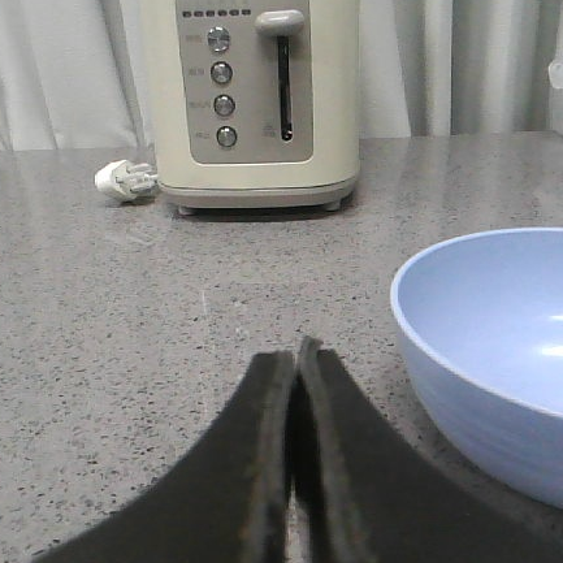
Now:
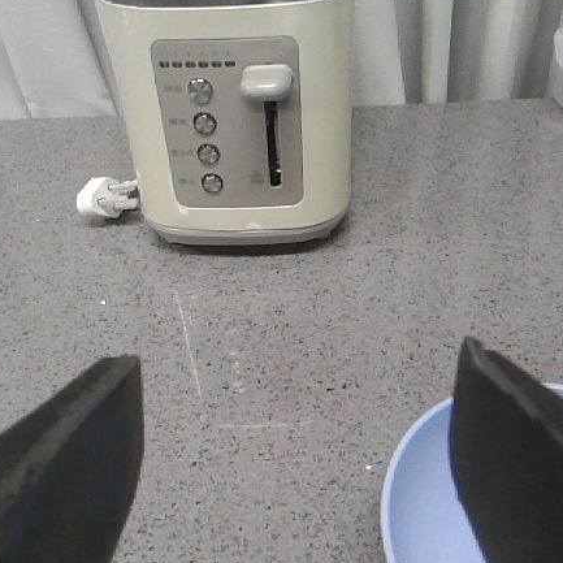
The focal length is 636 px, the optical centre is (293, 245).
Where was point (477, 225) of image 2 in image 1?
[485, 201]
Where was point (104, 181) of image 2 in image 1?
[123, 163]
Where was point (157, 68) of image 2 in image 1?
[181, 18]
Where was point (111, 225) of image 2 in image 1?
[127, 206]
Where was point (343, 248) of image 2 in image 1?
[353, 217]
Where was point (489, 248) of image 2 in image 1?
[497, 214]
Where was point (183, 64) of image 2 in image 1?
[204, 13]
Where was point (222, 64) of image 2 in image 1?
[240, 12]
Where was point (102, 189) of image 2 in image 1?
[120, 169]
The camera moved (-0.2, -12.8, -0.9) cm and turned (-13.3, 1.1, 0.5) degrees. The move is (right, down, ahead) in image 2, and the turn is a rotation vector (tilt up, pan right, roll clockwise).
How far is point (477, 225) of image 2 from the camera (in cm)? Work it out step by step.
In image 1: (485, 201)
Lens distortion: small
Corrected for the turn = (485, 201) rotated by (13.3, -1.1, -0.5) degrees = (479, 46)
Shift in y = 46 - 225 = -179 px
Pixels from centre = 46 - 245 = -199 px
Depth = (focal length × move down - pixels from centre × move ahead) / shift = (636 × (-12.8) - (-199) × (-0.9)) / (-179) = (-8140.8 - 179.1) / (-179) = -8319.9 / (-179) = 46.5 cm
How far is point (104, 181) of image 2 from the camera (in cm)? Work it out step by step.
In image 1: (123, 163)
Lens distortion: small
Corrected for the turn = (123, 163) rotated by (13.3, -1.1, -0.5) degrees = (98, 6)
Shift in y = 6 - 181 = -175 px
Pixels from centre = 6 - 245 = -239 px
Depth = (focal length × move down - pixels from centre × move ahead) / shift = (636 × (-12.8) - (-239) × (-0.9)) / (-175) = (-8140.8 - 215.1) / (-175) = -8355.9 / (-175) = 47.7 cm
